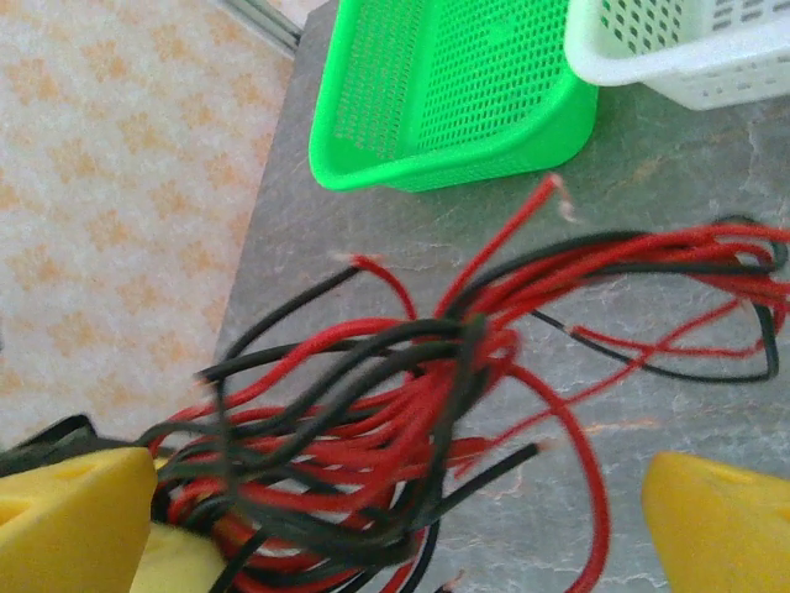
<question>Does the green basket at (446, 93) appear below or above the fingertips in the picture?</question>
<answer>above</answer>
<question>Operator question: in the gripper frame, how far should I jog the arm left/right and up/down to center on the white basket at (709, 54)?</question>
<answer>13.8 cm to the right, then 7.4 cm up</answer>
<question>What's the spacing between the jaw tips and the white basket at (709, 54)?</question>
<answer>23.2 cm</answer>
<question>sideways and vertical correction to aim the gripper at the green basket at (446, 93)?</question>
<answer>4.5 cm to the right, then 4.1 cm up</answer>
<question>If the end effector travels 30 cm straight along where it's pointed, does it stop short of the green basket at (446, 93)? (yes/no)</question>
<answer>yes</answer>
